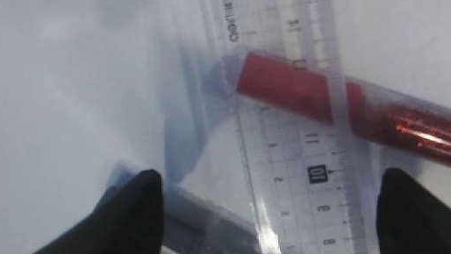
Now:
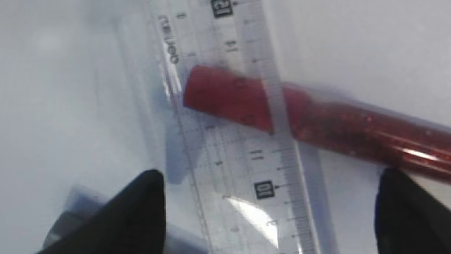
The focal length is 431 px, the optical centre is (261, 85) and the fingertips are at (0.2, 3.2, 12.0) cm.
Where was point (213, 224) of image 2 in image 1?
[263, 206]
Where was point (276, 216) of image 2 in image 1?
[328, 201]
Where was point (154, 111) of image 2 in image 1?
[208, 89]
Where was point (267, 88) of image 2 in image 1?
[327, 70]
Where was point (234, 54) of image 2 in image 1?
[296, 34]
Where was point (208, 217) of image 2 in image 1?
[258, 199]
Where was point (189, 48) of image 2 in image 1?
[249, 26]
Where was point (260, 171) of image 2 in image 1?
[314, 155]
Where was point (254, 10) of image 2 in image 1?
out of view
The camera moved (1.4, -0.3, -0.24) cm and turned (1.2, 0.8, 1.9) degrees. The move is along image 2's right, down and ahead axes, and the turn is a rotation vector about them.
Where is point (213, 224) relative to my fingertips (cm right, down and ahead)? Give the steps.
In image 1: (263, 206)
Lens distortion: small
With the camera's turn undone = (263, 206) rotated by (-1.2, -0.8, -1.9) degrees = (261, 216)
Parallax in x = 261 − 213 = 48 px
Pixels from centre = 261 − 261 = 0 px
Depth = (focal length × move right − pixels from centre × move ahead) ÷ parallax = (431 × 1.4 − 0 × (-0.24)) ÷ 48 = (603.4 − 0) ÷ 48 = 603.4 ÷ 48 = 12.6 cm
Right of the camera = (x − centre x) × depth ÷ focal length = (213 − 261) × 12.6 ÷ 431 = -1.4 cm
Down from the camera = (y − centre y) × depth ÷ focal length = (224 − 85) × 12.6 ÷ 431 = 4.1 cm
Offset = (right, down, depth) − fingertips = (-1.4, 4.1, 12.6) − (0.2, 3.2, 12.0) = (-1.6, 0.9, 0.6) cm
Would closing now pinch that exact spot? maybe
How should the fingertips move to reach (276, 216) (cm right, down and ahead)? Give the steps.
In image 1: (328, 201)
Lens distortion: small
With the camera's turn undone = (328, 201) rotated by (-1.2, -0.8, -1.9) degrees = (326, 208)
Parallax in x = 326 − 276 = 50 px
Pixels from centre = 326 − 261 = 65 px
Depth = (focal length × move right − pixels from centre × move ahead) ÷ parallax = (431 × 1.4 − 65 × (-0.24)) ÷ 50 = (603.4 − (-15.6)) ÷ 50 = 619 ÷ 50 = 12.4 cm
Right of the camera = (x − centre x) × depth ÷ focal length = (276 − 261) × 12.4 ÷ 431 = 0.4 cm
Down from the camera = (y − centre y) × depth ÷ focal length = (216 − 85) × 12.4 ÷ 431 = 3.8 cm
Offset = (right, down, depth) − fingertips = (0.4, 3.8, 12.4) − (0.2, 3.2, 12.0) = (0.2, 0.6, 0.4) cm
Would closing now pinch that exact spot? yes
